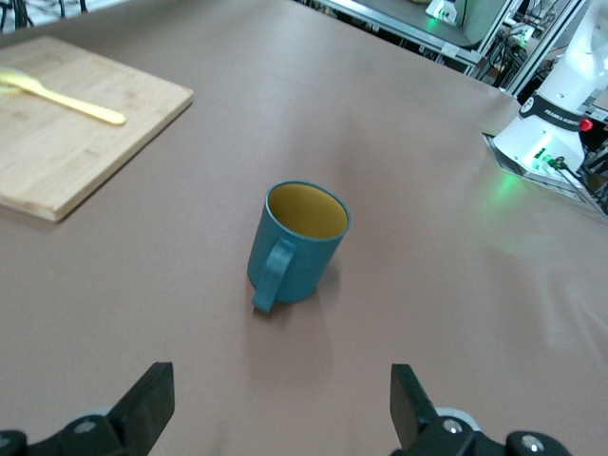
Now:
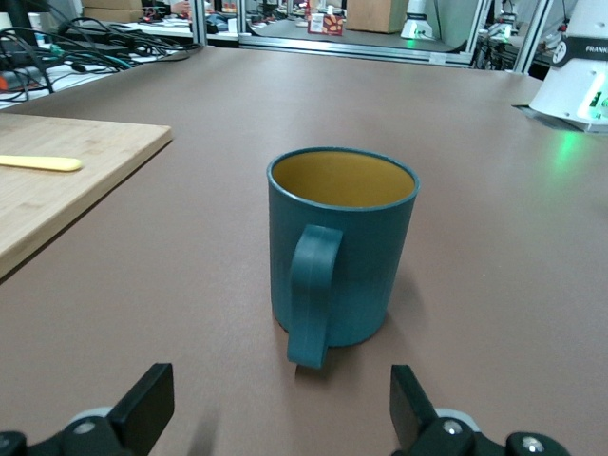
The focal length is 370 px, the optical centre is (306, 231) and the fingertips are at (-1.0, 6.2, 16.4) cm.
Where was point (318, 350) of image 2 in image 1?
[270, 302]
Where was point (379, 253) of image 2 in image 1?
[315, 260]
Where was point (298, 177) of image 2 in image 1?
[282, 202]
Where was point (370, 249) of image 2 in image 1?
[310, 257]
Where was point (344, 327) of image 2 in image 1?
[287, 292]
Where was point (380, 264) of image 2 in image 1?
[315, 265]
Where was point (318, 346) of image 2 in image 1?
[270, 300]
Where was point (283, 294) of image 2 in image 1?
[257, 268]
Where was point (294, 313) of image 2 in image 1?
[262, 282]
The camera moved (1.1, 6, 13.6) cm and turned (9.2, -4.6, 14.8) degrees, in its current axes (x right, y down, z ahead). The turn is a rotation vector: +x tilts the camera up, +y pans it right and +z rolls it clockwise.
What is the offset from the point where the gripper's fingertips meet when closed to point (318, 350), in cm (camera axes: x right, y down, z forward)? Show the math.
Match in image 1: (270, 302)
Lens distortion: small
Without the rotation = (270, 302) rotated by (-9.2, 4.6, -14.8) degrees = (327, 369)
Disparity in y = 369 - 350 = 19 px
Pixels from centre = 369 - 231 = 138 px
Depth = (focal length * move down - pixels from centre * move ahead) / disparity = (370 * 6 - 138 * 13.6) / 19 = (2220 - 1876.8) / 19 = 343.2 / 19 = 18.1 cm
Right of the camera = (x - centre x) * depth / focal length = (318 - 306) * 18.1 / 370 = 0.6 cm
Down from the camera = (y - centre y) * depth / focal length = (350 - 231) * 18.1 / 370 = 5.8 cm
Offset = (right, down, depth) - fingertips = (0.6, 5.8, 18.1) - (-1.0, 6.2, 16.4) = (1.6, -0.4, 1.7) cm
Between the fingers? no
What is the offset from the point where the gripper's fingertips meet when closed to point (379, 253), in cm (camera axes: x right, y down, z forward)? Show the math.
Match in image 1: (315, 260)
Lens distortion: small
Without the rotation = (315, 260) rotated by (-9.2, 4.6, -14.8) degrees = (360, 313)
Disparity in y = 313 - 253 = 60 px
Pixels from centre = 313 - 231 = 82 px
Depth = (focal length * move down - pixels from centre * move ahead) / disparity = (370 * 6 - 82 * 13.6) / 60 = (2220 - 1115.2) / 60 = 1104.8 / 60 = 18.4 cm
Right of the camera = (x - centre x) * depth / focal length = (379 - 306) * 18.4 / 370 = 3.6 cm
Down from the camera = (y - centre y) * depth / focal length = (253 - 231) * 18.4 / 370 = 1.1 cm
Offset = (right, down, depth) - fingertips = (3.6, 1.1, 18.4) - (-1.0, 6.2, 16.4) = (4.6, -5.1, 2.0) cm
Between the fingers? no
